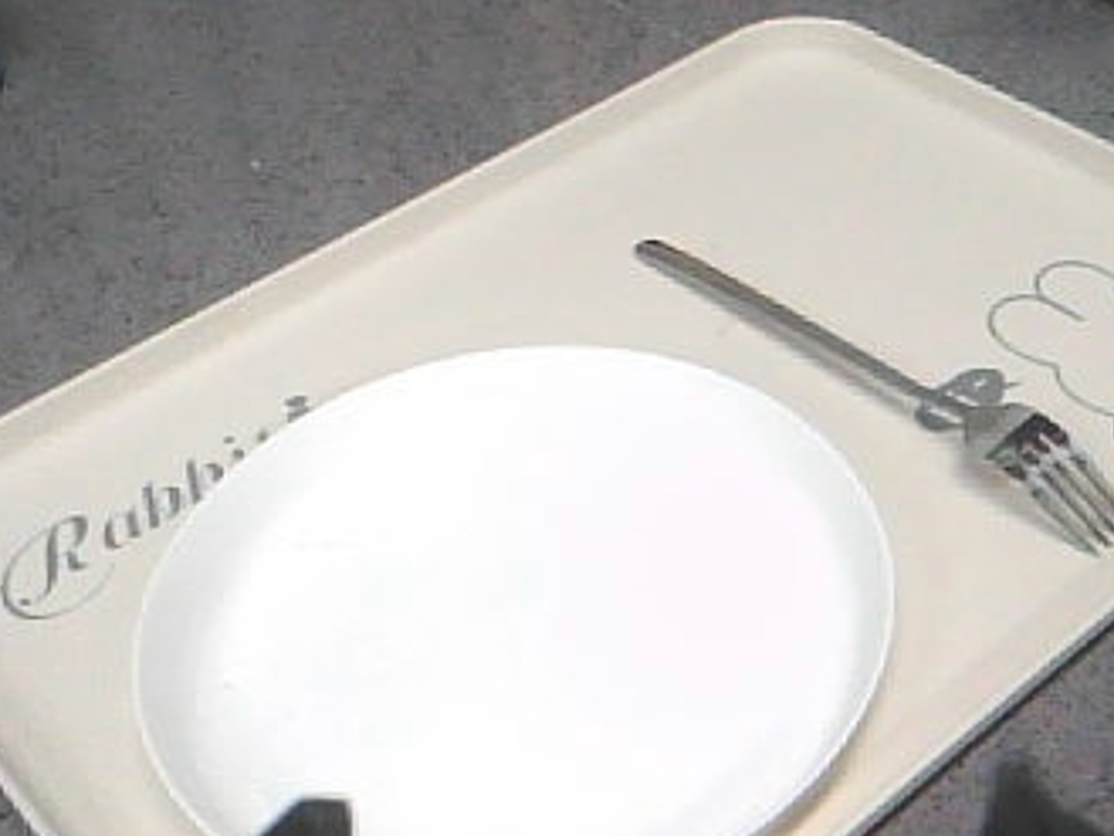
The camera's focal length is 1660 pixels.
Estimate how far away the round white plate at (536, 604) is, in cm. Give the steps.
True size ~ 17.9 cm
Edge pixels: (140, 639), (888, 639)
Size in pixels = 888 - 140 = 748 px
Depth = focal length * true size / size in pixels = 1660 * 17.9 / 748 = 39.7 cm
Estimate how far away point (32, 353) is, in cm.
51.5
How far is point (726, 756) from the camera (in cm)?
38.1
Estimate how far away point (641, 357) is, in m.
0.457
